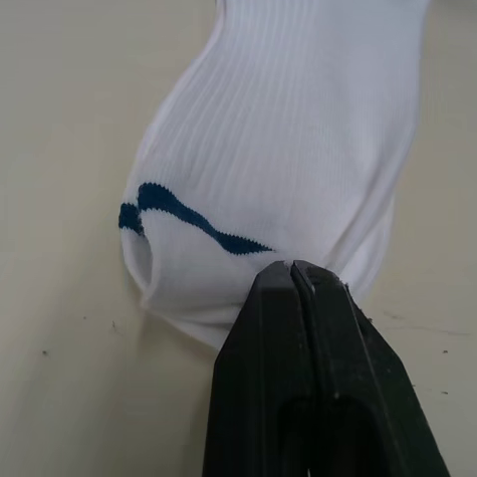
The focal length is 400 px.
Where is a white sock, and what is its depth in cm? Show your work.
Position in the image: (271, 155)
Edge pixels: (149, 129), (393, 188)
Apparent span = √((393 - 149)² + (188 - 129)²) = 251 px
Real span ≈ 7.4 cm
Depth = focal length · real span / apparent span = 400 · 7.4 / 251 = 11.8 cm
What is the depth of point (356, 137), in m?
0.123
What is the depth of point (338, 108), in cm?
12.7
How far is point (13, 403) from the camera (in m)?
0.100
